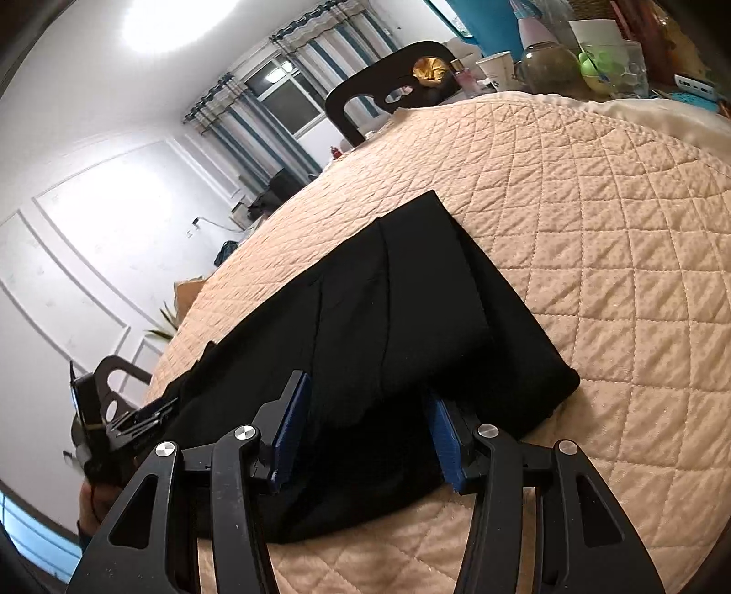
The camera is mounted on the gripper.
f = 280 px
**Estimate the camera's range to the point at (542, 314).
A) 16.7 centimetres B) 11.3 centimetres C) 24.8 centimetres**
B

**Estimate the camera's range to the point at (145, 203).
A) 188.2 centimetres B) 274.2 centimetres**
A

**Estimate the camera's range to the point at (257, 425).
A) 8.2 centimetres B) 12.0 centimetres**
A

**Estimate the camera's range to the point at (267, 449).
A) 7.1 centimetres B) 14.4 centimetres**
A

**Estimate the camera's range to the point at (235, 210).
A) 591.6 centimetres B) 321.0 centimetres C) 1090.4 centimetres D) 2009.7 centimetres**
B

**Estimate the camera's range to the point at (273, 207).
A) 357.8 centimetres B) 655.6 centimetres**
A

